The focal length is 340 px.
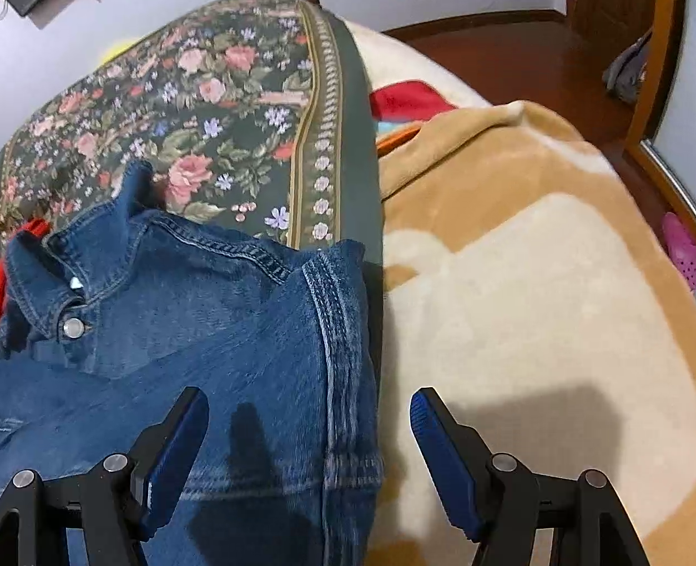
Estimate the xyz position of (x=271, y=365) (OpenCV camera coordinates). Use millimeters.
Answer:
(-29, 32, 128)

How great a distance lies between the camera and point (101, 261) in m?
0.213

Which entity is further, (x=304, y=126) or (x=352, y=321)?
(x=304, y=126)

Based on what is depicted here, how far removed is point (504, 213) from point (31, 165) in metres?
0.708

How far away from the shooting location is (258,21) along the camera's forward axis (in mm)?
399

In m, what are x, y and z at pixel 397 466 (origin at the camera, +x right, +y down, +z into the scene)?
(0.024, 0.080, 0.135)

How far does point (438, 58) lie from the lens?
1.149 metres

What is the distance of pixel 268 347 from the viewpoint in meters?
0.134

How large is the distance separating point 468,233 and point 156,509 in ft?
0.581

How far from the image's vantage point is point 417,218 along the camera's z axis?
0.191 meters

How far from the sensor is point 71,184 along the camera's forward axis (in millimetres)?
428

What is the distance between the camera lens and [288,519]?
0.309 feet

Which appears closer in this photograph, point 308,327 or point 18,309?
point 308,327

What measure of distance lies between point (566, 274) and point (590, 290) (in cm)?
1.6

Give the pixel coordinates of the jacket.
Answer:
[206,364]

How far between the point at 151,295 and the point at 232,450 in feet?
0.466

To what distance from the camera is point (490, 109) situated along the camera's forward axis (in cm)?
21.1

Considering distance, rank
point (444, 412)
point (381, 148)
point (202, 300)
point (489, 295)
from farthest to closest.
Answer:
point (381, 148)
point (202, 300)
point (489, 295)
point (444, 412)
